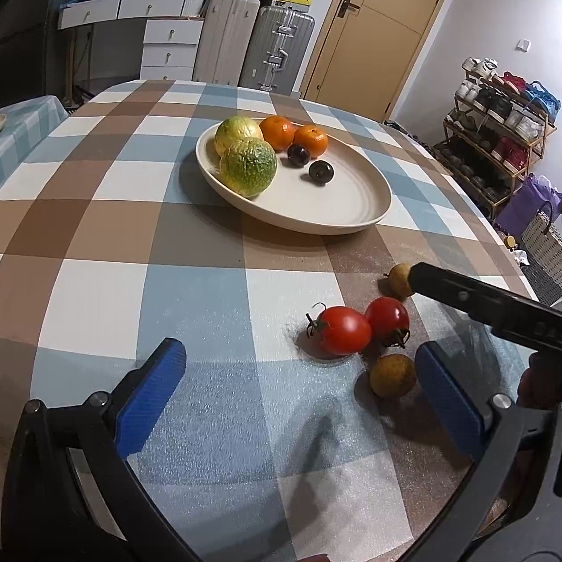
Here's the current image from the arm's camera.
> Is the plate nearer to the camera than the checked table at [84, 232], or the other way round? Return JSON.
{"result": "checked table"}
> Hey, how wide's the tomatoes in m? Return JSON.
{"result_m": 0.048}
> Estimate the distance from the camera to the tomatoes. Report lengths in m. Return JSON.
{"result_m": 0.179}
